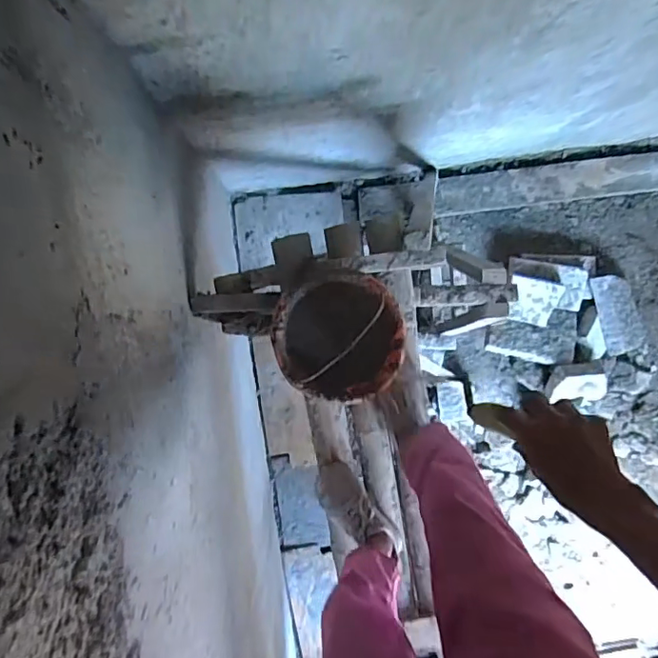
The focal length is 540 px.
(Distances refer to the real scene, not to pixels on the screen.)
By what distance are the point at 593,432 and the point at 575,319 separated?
2.37 m

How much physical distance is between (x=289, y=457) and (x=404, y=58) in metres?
1.98

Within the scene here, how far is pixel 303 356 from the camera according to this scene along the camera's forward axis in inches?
50.70

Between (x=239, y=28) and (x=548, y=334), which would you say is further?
(x=548, y=334)

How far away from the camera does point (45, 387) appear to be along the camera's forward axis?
22.48 inches

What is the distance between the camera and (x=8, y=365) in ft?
1.66

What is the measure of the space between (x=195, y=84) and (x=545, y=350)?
6.881ft

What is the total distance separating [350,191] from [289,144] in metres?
0.99

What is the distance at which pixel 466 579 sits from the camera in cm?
65.2

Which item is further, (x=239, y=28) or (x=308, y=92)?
(x=308, y=92)

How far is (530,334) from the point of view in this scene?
263.2cm

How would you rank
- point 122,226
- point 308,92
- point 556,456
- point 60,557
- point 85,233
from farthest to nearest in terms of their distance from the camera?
point 308,92 → point 122,226 → point 85,233 → point 60,557 → point 556,456

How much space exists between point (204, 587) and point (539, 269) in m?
2.18

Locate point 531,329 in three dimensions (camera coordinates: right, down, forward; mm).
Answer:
(998, 0, 2627)

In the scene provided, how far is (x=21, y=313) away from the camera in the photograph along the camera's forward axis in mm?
538

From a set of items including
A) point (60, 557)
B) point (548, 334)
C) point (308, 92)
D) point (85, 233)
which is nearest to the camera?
point (60, 557)

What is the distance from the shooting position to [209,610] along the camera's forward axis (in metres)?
1.11

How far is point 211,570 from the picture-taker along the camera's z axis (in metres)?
1.18

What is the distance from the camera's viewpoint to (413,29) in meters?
1.08

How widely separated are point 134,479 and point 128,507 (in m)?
0.05

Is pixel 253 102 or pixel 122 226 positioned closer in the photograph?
pixel 122 226

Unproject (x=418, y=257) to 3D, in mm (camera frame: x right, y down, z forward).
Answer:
(196, -156, 1173)

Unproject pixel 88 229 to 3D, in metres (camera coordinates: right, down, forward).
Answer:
(-0.326, -0.134, 0.738)
